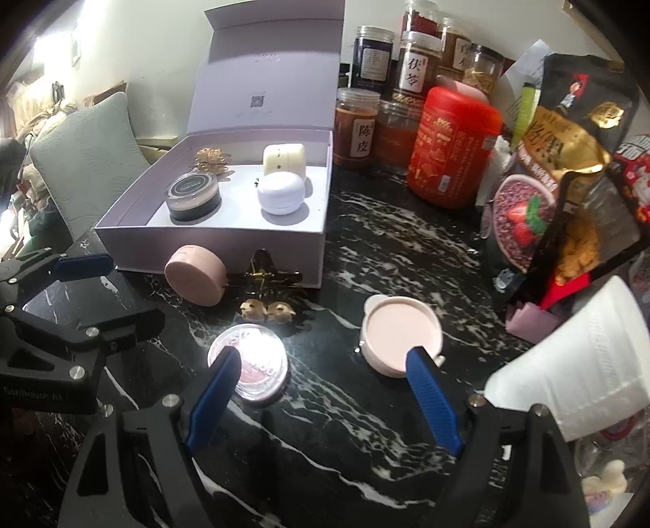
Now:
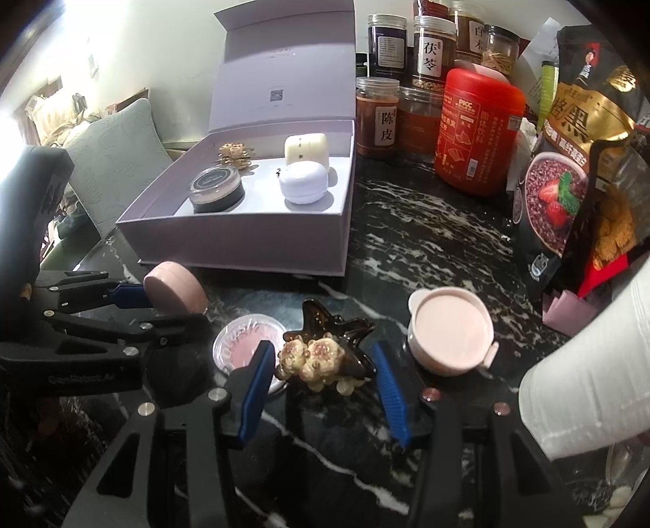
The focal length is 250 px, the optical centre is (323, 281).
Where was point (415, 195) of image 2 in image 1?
[387, 208]
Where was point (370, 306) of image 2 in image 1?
[345, 317]
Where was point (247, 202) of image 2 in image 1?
[224, 210]
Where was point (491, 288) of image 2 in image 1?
[458, 299]
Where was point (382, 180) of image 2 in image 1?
[356, 191]
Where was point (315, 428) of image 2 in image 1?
[299, 431]
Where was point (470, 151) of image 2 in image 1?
[443, 168]
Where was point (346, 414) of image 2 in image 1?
[327, 417]
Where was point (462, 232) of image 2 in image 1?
[431, 246]
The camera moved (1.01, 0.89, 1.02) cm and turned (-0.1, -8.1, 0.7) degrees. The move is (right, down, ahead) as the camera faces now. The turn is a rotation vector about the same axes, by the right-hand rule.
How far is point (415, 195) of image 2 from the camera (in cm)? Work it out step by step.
Same point in image 1: (387, 208)
Lens distortion: too large to triangulate
Estimated depth ≈ 26.1 cm
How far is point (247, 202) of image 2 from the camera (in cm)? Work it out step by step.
Same point in image 1: (224, 210)
Lens distortion: too large to triangulate
Estimated depth ≈ 26.2 cm
